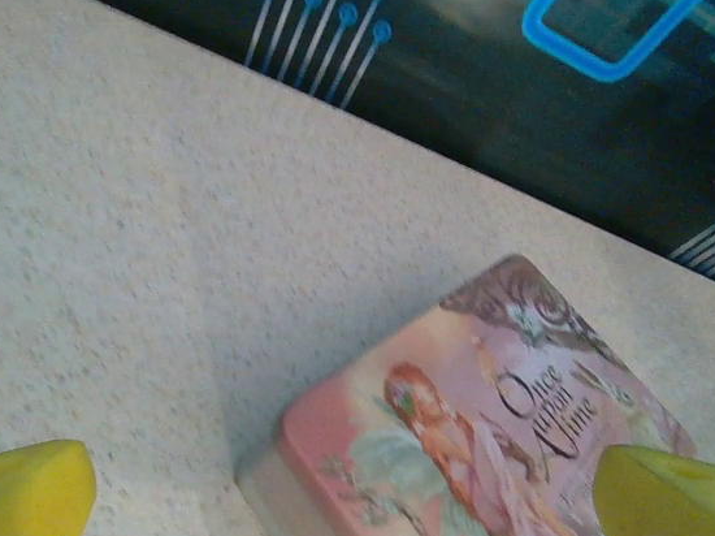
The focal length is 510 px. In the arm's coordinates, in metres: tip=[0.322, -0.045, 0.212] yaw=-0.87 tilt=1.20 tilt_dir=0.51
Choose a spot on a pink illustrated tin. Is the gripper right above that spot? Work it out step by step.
Pink illustrated tin: at (492, 454)
Going straight down, the gripper lands: below the picture
Gap right in the picture: about 0.140 m
Gap up in the picture: about 0.065 m
Picture right, in the arm's axes = (cos(yaw), sin(yaw)) = (cos(-0.87), sin(-0.87)) = (0.645, -0.764)
Picture up, in the arm's axes = (-sin(yaw), cos(yaw)) = (0.764, 0.645)
Move = gap right * picture right + gap up * picture up = 0.140 * (0.645, -0.764) + 0.065 * (0.764, 0.645) = (0.140, -0.065) m
Target = tip + move = (0.322, -0.045) + (0.140, -0.065) = (0.462, -0.110) m
Distance to move = sqrt(0.140^2 + (-0.065)^2) = 0.154 m
Lined up (within 0.02 m)? 0.154 >= 0.02, so no
